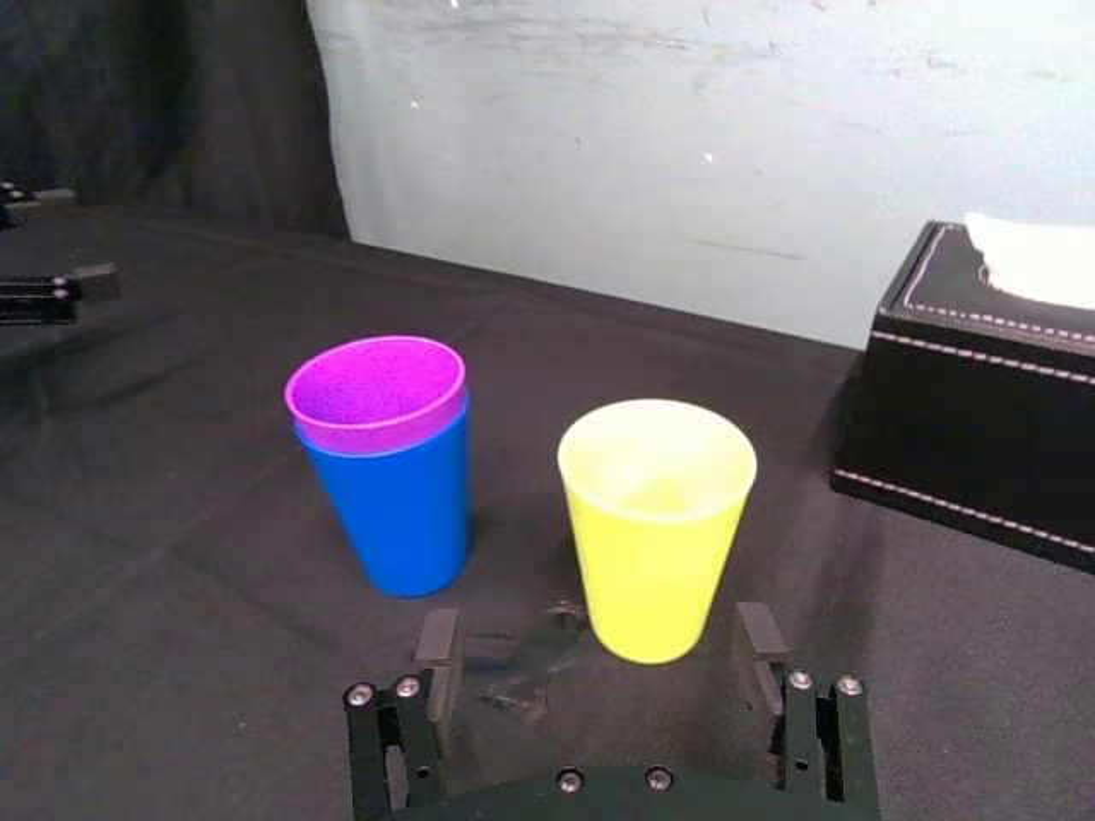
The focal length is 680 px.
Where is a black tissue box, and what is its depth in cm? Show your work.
Pixel: (993, 402)
Edges: (956, 528), (1030, 300)
Apparent size = √((1030 − 956)² + (528 − 300)²) = 240 px
Real size ≈ 10.1 cm
Distance from the camera = focal length × real size ÷ apparent size = 680 × 10.1 ÷ 240 = 28.6 cm
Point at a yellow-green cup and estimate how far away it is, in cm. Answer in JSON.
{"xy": [654, 525], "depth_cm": 19.6}
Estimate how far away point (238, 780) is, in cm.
21.8
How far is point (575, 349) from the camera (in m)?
0.45
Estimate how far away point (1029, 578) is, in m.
0.28
